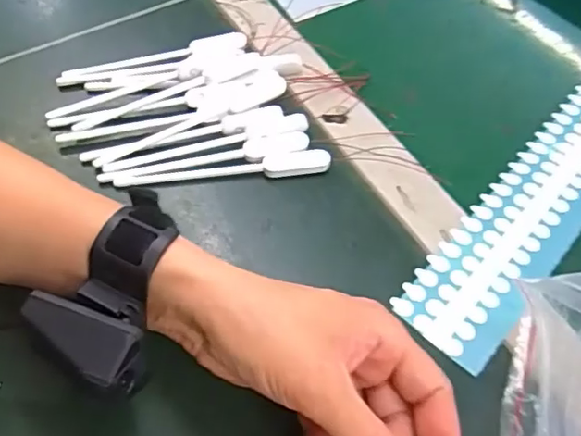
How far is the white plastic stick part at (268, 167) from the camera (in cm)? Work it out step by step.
Endpoints: (111, 182), (331, 160)
Physical size ≈ 15.0 cm
Size in the image = √((331 − 111)² + (182 − 160)²) = 221 px
Focal length ≈ 580 px
Distance from the camera = focal length × physical size / size in the image = 580 × 15.0 / 221 = 39.4 cm
